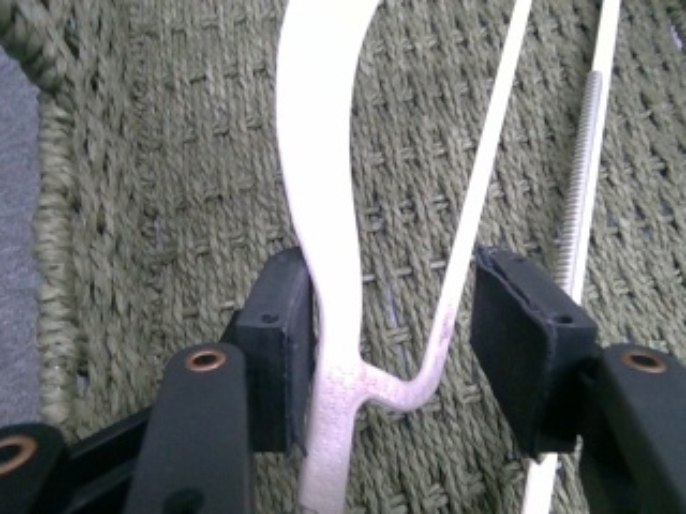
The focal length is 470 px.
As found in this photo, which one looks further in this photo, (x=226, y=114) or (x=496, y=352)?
(x=226, y=114)

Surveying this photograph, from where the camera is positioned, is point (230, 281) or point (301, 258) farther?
point (230, 281)

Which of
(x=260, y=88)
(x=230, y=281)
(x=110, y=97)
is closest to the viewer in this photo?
(x=110, y=97)

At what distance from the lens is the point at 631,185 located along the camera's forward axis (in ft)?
0.627

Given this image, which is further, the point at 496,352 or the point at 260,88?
the point at 260,88

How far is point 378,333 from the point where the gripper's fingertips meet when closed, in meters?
0.056

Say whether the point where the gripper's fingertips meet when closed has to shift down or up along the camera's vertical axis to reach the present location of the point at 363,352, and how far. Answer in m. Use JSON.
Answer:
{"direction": "down", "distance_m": 0.026}

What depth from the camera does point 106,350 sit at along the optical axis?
115 mm

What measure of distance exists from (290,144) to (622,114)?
0.186m

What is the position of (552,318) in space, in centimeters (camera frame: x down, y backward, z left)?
(1.0, -7.5, -3.4)

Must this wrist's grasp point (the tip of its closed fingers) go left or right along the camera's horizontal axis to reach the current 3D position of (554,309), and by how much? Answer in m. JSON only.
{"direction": "right", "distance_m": 0.025}

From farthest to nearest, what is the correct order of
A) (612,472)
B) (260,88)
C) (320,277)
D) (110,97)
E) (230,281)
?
(260,88)
(230,281)
(110,97)
(320,277)
(612,472)

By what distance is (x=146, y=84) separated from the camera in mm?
190

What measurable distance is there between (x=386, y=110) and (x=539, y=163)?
67mm

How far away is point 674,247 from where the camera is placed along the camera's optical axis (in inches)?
7.24

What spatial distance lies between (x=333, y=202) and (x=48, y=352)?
0.064 meters

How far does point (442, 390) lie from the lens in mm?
163

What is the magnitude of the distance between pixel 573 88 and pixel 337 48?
0.172 meters

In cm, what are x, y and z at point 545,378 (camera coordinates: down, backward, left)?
(2.0, -7.5, -3.3)

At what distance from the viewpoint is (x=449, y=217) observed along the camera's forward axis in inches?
7.12

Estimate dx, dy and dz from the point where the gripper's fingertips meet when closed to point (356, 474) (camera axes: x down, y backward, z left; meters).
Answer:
(0.064, -0.040, 0.006)

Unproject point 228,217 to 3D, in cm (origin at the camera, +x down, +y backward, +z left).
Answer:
(-1.5, -17.5, 4.3)

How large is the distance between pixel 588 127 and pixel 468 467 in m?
0.142

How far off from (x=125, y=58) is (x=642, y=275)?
214 mm

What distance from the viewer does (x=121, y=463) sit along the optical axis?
6.4 cm

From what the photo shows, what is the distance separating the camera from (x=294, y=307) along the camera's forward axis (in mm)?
78

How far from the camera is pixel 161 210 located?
17.4 cm
